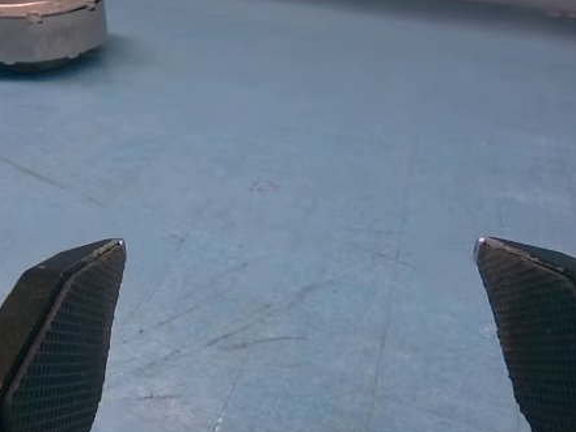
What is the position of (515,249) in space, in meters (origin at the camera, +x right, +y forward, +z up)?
(0.039, 0.093, -0.006)

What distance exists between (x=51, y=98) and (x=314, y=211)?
0.606ft

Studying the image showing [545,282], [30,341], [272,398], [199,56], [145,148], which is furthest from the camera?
[199,56]

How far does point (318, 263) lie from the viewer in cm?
21.3

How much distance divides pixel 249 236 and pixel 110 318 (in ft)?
0.426

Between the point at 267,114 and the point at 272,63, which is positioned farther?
the point at 272,63

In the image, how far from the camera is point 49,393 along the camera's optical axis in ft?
0.220

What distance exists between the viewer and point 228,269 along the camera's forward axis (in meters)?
0.206

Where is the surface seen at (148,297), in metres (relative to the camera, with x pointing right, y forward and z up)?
(-0.052, 0.191, -0.031)

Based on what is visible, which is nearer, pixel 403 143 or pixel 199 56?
pixel 403 143

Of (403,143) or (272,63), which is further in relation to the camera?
(272,63)

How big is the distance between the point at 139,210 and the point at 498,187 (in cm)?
17.8

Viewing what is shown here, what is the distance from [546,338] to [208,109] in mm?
261

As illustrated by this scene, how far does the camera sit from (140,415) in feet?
0.506

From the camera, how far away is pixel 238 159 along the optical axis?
0.271 metres

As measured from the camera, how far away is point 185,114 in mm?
307

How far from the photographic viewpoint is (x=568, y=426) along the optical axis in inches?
3.14

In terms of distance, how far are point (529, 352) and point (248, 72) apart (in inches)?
12.36

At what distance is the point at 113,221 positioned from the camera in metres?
0.221

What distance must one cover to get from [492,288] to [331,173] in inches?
6.65

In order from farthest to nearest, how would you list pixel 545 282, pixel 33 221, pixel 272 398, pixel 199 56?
pixel 199 56, pixel 33 221, pixel 272 398, pixel 545 282

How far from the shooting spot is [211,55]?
0.389m

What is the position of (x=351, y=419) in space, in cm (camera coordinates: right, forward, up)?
(1.9, 16.2, -6.2)
